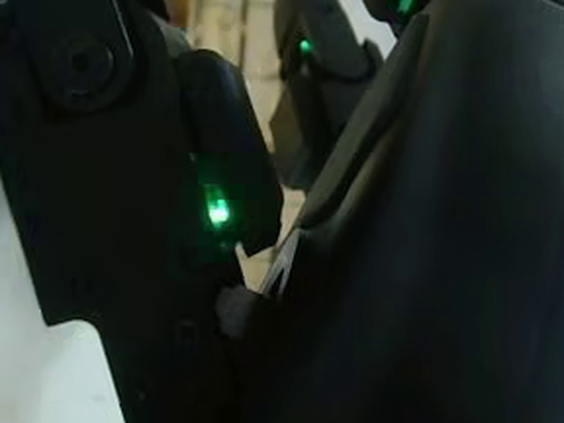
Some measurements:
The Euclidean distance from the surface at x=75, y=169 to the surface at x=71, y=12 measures 2.0 cm.
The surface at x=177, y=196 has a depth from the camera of 7.5 cm.
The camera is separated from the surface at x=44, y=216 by 7.4 cm.
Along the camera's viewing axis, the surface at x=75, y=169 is 7.4 cm out.
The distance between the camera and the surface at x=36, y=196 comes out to 7.4 cm.
